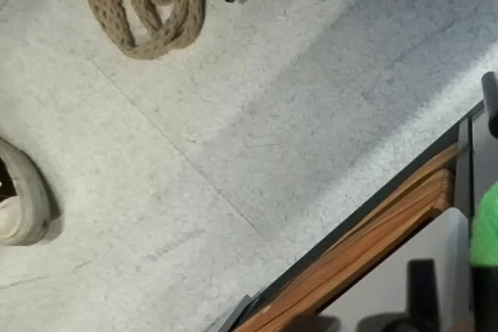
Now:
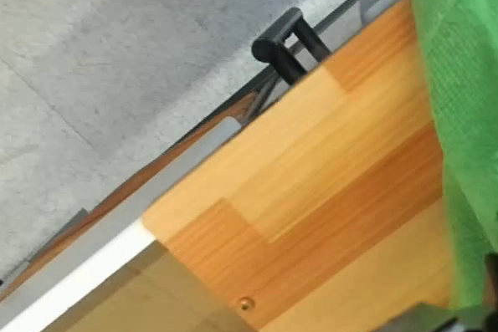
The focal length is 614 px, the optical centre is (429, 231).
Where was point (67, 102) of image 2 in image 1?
[233, 185]
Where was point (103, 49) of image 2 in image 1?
[269, 130]
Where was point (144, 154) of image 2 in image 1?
[306, 235]
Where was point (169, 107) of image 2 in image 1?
[332, 186]
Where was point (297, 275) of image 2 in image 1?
out of view
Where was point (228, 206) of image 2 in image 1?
out of view
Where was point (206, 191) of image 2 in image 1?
out of view
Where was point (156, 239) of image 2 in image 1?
out of view
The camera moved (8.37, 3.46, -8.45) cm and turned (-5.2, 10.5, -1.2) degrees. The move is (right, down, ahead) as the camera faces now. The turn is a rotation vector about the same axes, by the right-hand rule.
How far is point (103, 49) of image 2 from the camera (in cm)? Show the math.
Match in image 1: (269, 130)
Lens distortion: small
With the camera's turn undone = (269, 130) rotated by (5.2, -10.5, 1.2) degrees = (139, 58)
Parallax in x = 139 - 103 = 36 px
Pixels from centre = 139 - 429 = -290 px
Depth = (focal length · move right - pixels from centre · move ahead) / parallax = (614 · 8.37 - (-290) · (-8.45)) / 36 = (5139.18 - 2450.5) / 36 = 2688.68 / 36 = 74.7 cm
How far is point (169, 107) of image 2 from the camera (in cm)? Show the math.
Match in image 1: (332, 186)
Lens distortion: small
With the camera's turn undone = (332, 186) rotated by (5.2, -10.5, 1.2) degrees = (212, 122)
Parallax in x = 212 - 169 = 43 px
Pixels from centre = 212 - 429 = -217 px
Depth = (focal length · move right - pixels from centre · move ahead) / parallax = (614 · 8.37 - (-217) · (-8.45)) / 43 = (5139.18 - 1833.65) / 43 = 3305.53 / 43 = 76.9 cm
